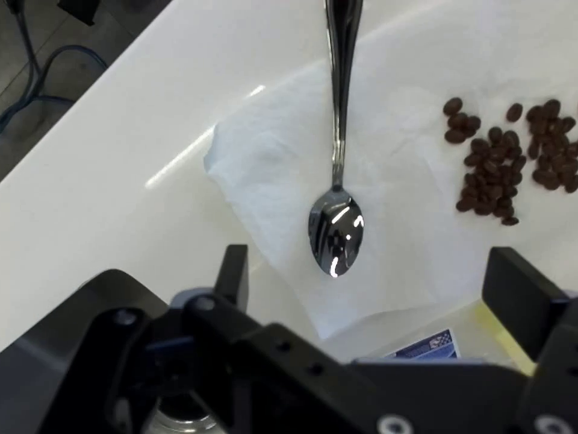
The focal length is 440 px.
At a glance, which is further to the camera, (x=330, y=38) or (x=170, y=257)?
(x=170, y=257)

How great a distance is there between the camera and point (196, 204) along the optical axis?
28.8 centimetres

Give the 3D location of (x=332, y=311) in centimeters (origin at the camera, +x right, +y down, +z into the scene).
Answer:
(3.3, 7.1, 33.2)

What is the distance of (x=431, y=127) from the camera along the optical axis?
25.7 cm

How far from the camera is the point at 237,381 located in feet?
0.309

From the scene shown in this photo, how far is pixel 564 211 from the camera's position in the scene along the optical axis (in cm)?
28.2

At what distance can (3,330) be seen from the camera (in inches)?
13.47

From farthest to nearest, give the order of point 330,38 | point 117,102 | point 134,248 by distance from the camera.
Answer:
point 134,248 > point 117,102 > point 330,38

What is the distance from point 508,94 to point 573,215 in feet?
0.317

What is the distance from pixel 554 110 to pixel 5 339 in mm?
415

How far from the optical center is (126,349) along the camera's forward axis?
3.78 inches

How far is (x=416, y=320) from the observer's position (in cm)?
33.4

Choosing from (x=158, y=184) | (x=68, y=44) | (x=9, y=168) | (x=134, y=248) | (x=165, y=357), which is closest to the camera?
(x=165, y=357)

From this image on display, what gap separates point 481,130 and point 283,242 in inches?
5.52

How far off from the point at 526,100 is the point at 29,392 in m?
0.445

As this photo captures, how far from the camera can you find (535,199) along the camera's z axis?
0.278 m

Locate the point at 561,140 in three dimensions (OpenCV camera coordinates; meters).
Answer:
(0.156, -0.044, 0.256)

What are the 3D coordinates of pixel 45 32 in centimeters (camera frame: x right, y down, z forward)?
(-63.3, -47.8, 114.3)

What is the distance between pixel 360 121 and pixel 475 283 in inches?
5.80

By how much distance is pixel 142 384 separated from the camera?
9.9 centimetres

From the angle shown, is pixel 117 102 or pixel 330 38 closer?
pixel 330 38

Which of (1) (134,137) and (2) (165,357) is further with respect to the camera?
(1) (134,137)

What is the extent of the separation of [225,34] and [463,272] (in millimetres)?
219
